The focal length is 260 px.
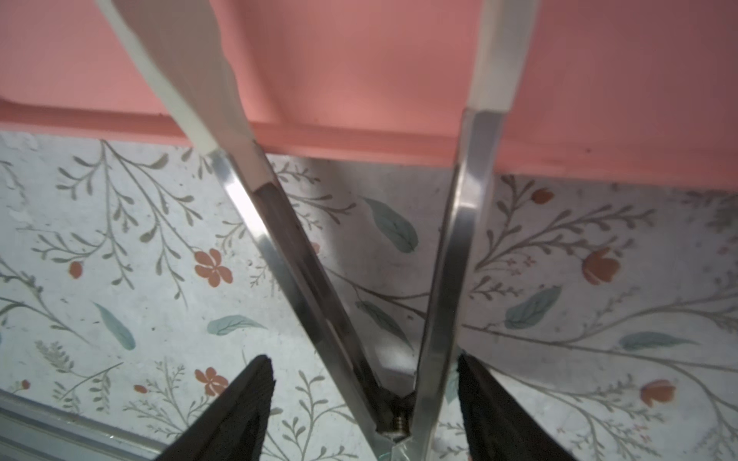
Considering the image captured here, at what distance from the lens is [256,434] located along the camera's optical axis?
0.084 metres

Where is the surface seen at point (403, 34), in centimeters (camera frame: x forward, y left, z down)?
(7.9, -1.1, -5.5)

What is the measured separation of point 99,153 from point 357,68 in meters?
0.116

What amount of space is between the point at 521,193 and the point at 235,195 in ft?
0.297

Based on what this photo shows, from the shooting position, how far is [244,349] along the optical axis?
127 mm

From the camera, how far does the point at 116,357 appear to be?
0.467ft

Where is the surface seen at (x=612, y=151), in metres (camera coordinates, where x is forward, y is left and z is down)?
(0.078, -0.075, -0.021)

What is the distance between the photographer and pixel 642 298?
92 mm

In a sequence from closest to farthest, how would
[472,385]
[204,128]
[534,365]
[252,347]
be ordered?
1. [204,128]
2. [472,385]
3. [534,365]
4. [252,347]

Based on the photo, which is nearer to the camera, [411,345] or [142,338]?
[411,345]

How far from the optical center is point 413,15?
77 millimetres

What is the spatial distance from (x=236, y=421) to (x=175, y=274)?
0.079 meters

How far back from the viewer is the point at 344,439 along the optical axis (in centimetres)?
13.2

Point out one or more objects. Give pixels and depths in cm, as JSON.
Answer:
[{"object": "flat pink tray", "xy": [359, 60], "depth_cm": 8.3}]

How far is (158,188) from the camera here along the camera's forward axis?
4.34 inches

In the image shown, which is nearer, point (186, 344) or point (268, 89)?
point (268, 89)

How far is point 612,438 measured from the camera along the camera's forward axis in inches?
4.26

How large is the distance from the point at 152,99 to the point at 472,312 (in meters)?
0.145
